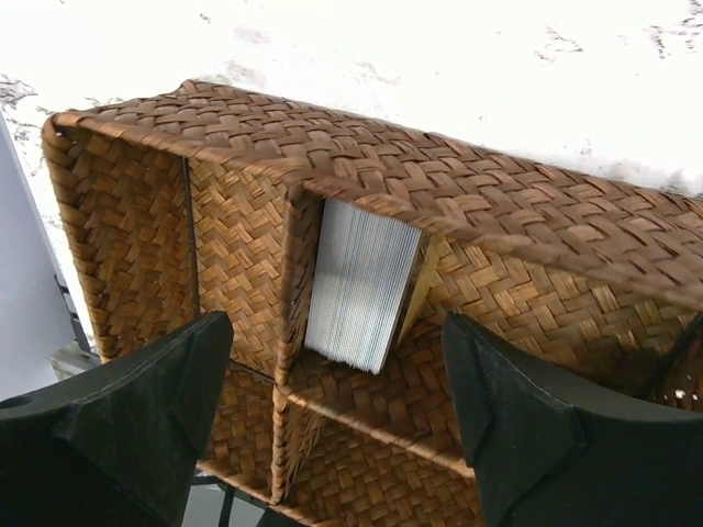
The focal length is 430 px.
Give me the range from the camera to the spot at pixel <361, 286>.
16.5 cm
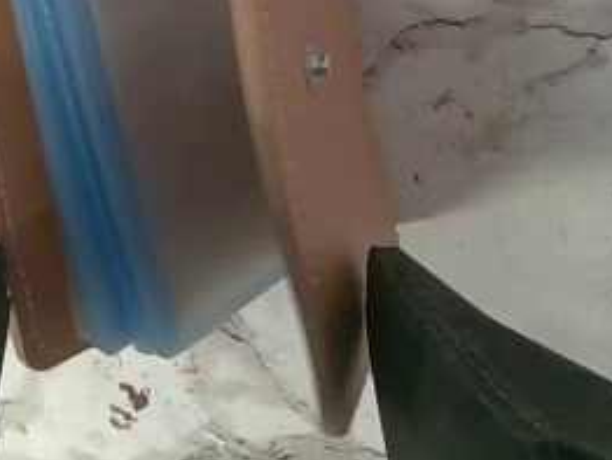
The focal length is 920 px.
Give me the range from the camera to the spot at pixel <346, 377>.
14.4 cm
